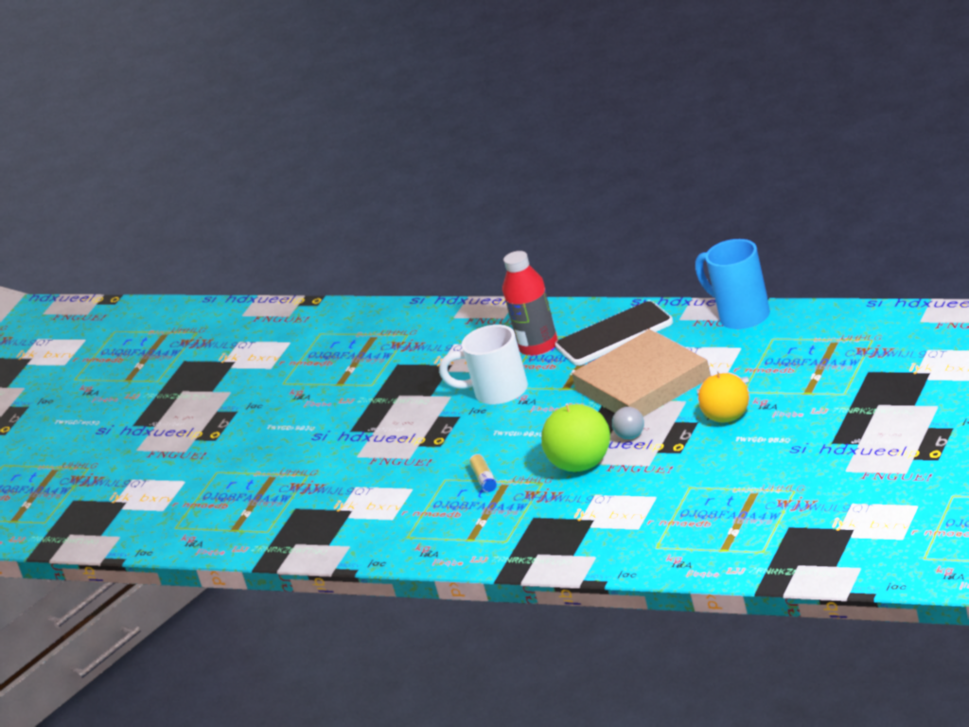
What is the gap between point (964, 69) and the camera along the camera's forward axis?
21.708ft

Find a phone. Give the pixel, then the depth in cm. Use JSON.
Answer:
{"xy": [612, 332], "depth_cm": 429.2}

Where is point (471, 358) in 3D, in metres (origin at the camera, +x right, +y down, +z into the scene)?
(-0.016, -0.007, 4.200)

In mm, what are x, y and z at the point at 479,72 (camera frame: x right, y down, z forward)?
(-11, -624, 7122)

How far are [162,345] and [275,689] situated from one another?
0.971m

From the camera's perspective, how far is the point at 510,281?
167.81 inches

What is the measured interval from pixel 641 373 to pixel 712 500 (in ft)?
0.920

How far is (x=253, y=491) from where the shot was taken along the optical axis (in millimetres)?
4181

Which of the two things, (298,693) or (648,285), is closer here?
(298,693)

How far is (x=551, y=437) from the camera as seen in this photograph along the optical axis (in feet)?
13.157

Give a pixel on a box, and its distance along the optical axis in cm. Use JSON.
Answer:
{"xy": [642, 374], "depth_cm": 414.9}

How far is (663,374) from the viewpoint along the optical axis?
413.7 cm

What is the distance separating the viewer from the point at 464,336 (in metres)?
4.389

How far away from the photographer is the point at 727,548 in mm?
3834

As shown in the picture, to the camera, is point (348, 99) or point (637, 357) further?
point (348, 99)

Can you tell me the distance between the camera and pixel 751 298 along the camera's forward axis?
422.1 cm

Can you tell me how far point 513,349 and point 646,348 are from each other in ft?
0.553

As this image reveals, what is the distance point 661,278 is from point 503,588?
2363mm

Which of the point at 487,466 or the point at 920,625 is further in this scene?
the point at 920,625
